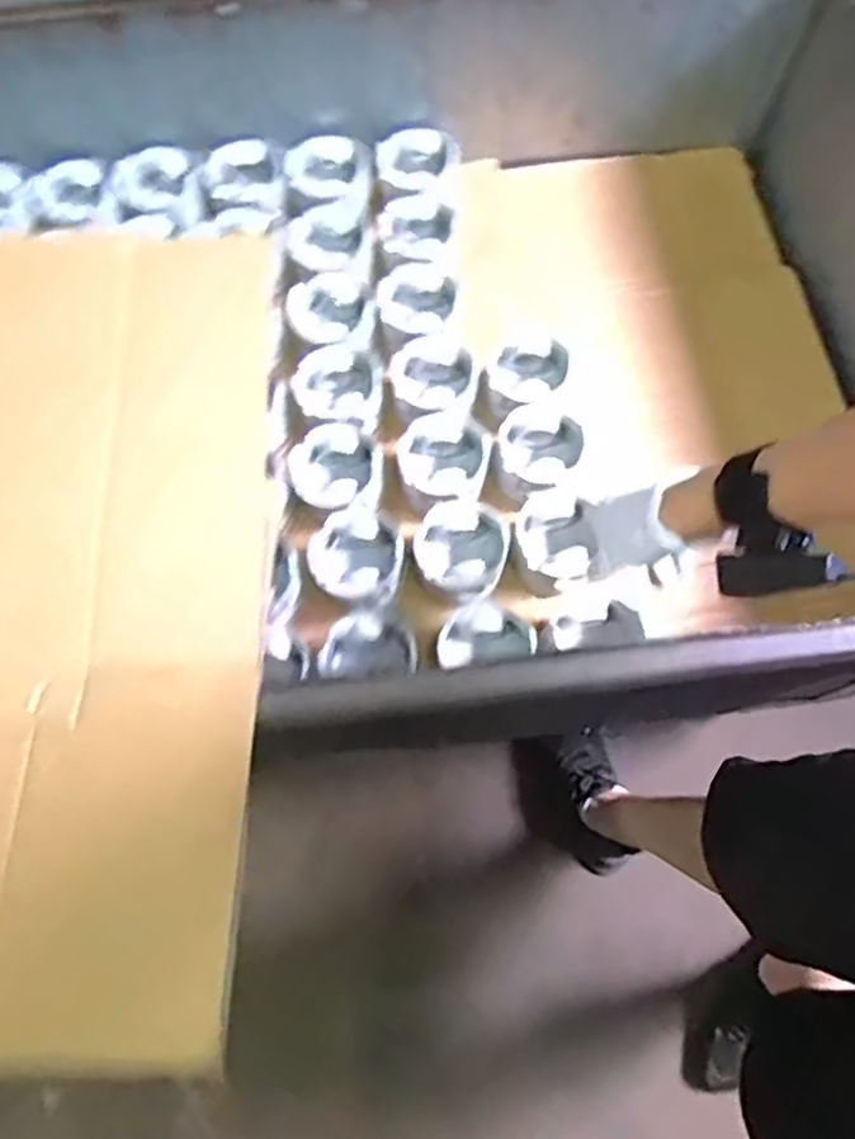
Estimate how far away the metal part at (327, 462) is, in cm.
87.1
